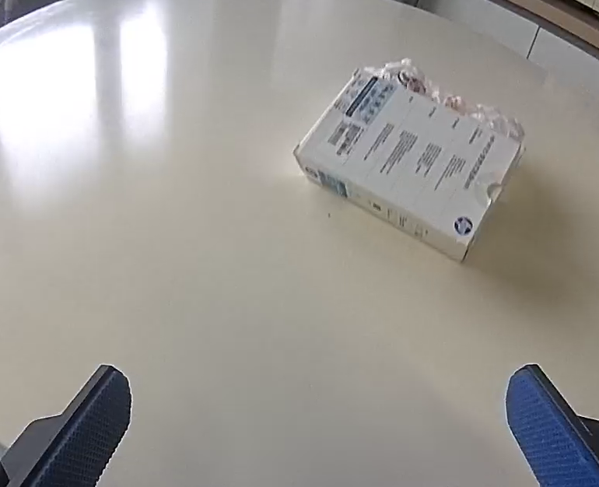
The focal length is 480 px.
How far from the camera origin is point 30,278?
22.1 cm

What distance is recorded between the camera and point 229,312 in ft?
0.751

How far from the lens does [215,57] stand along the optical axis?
1.438 feet

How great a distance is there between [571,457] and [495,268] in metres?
0.214

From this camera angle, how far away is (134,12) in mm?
518

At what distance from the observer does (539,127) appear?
1.461ft

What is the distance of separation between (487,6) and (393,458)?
1.345 metres

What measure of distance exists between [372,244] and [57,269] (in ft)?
0.580

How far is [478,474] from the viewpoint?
0.181m

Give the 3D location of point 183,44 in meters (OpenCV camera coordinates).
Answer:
(-0.122, -0.205, 0.456)

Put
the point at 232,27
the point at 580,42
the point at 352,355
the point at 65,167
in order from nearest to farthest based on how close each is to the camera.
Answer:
the point at 352,355 < the point at 65,167 < the point at 232,27 < the point at 580,42

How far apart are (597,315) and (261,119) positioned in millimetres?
280

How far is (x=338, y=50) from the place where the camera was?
496 mm

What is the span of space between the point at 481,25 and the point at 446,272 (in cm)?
122.4

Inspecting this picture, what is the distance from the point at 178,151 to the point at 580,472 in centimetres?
30.1

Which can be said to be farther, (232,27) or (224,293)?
(232,27)

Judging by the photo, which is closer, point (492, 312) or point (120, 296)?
point (120, 296)

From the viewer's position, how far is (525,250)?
294 millimetres

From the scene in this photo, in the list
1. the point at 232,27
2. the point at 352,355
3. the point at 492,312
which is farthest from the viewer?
the point at 232,27

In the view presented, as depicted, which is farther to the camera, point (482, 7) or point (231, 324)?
point (482, 7)

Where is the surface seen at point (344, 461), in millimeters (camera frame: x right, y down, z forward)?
(18, 89, 181)

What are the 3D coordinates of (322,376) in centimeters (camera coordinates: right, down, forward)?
(1.0, 6.0, 21.0)

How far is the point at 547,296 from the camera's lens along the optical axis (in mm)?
266
